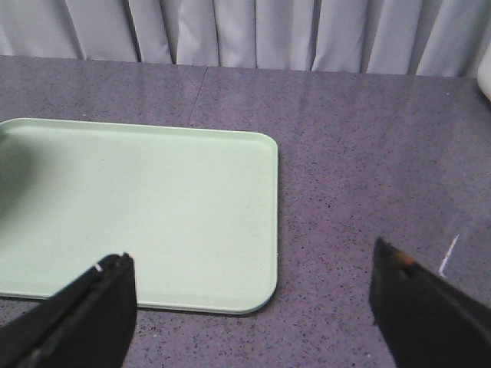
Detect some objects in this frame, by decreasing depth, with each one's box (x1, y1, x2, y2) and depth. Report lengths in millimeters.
1. gray curtain: [0, 0, 491, 77], 647 mm
2. pale green tray: [0, 118, 278, 314], 406 mm

